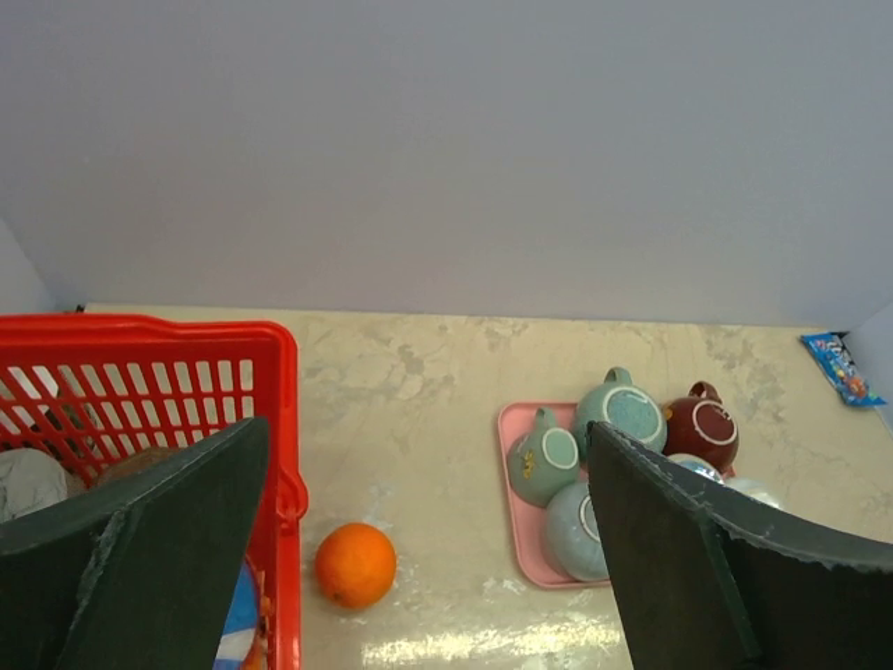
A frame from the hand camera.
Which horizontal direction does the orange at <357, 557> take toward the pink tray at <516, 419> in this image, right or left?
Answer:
Right.
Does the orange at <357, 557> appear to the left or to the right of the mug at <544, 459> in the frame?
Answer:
Left.
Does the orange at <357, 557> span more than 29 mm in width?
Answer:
Yep.
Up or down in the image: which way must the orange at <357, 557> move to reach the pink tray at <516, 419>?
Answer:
Up.
